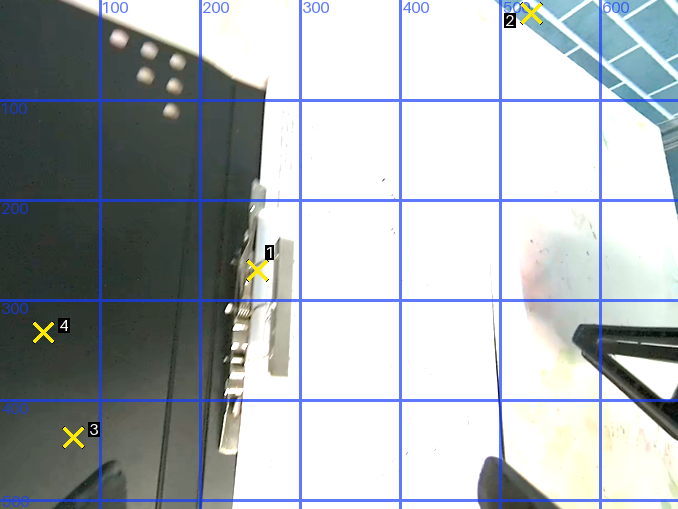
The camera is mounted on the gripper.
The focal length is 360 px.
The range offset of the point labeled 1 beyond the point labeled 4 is 6.3 centimeters.
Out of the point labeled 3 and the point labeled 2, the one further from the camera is the point labeled 2.
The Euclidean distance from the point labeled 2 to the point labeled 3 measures 61.2 centimeters.
